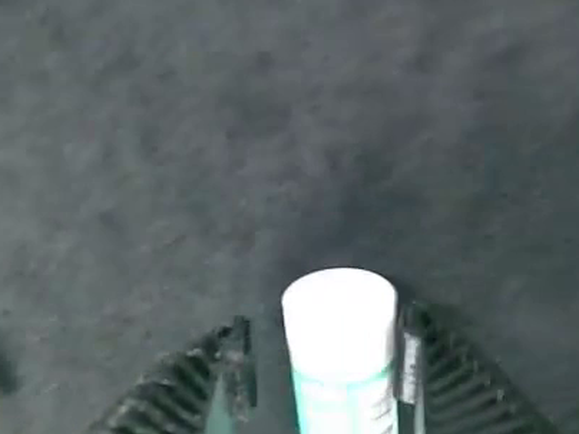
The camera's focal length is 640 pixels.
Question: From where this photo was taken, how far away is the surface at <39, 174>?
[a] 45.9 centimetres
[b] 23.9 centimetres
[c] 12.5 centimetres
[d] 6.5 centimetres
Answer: [c]

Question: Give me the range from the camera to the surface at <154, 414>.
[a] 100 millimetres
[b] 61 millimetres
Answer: [a]

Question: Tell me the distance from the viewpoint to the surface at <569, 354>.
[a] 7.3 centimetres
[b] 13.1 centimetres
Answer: [b]

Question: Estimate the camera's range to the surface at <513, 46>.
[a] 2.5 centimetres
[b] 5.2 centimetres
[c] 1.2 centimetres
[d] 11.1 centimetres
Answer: [d]

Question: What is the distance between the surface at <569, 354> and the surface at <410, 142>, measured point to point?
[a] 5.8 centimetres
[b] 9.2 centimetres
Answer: [a]

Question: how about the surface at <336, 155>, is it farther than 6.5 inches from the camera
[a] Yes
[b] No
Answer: [b]

